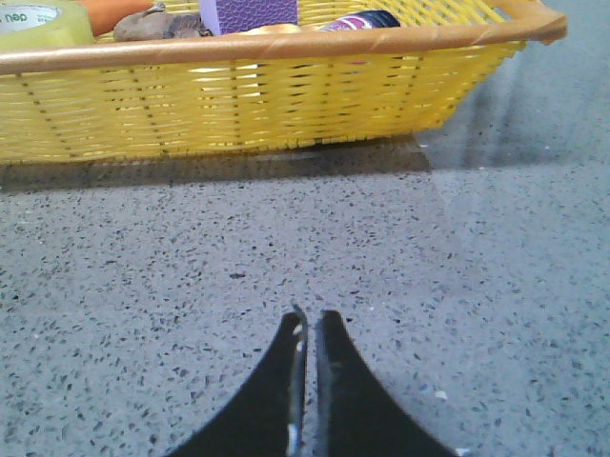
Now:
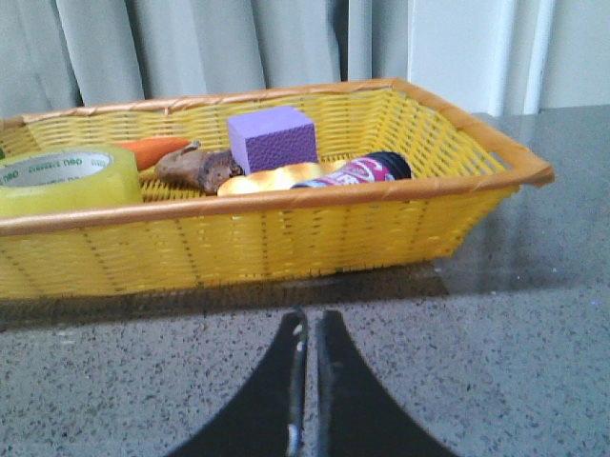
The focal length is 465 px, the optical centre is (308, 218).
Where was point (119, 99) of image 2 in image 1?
out of view
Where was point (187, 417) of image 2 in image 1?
[150, 281]
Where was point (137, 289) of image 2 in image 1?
[95, 156]
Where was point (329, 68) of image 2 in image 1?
out of view
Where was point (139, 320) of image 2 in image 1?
[98, 188]
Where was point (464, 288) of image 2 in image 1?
[451, 164]
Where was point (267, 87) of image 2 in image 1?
out of view
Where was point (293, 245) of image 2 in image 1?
[267, 107]
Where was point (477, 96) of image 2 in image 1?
out of view
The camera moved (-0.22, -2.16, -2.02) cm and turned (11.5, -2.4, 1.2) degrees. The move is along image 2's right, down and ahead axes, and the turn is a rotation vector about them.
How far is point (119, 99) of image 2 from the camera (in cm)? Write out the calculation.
Same point in image 1: out of view, so can't triangulate
Depth ≈ 60.5 cm
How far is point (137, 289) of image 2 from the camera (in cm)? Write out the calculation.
Same point in image 1: (95, 156)
Lens distortion: small
Without the rotation = (95, 156) rotated by (-11.5, 2.4, -1.2) degrees = (119, 254)
Shift in y = 254 - 289 = -35 px
Pixels from centre = 254 - 218 = 36 px
Depth = (focal length × move down - pixels from centre × move ahead) / shift = (465 × (-2.16) - 36 × (-2.02)) / (-35) = (-1004.4 - (-72.72)) / (-35) = -931.68 / (-35) = 26.6 cm
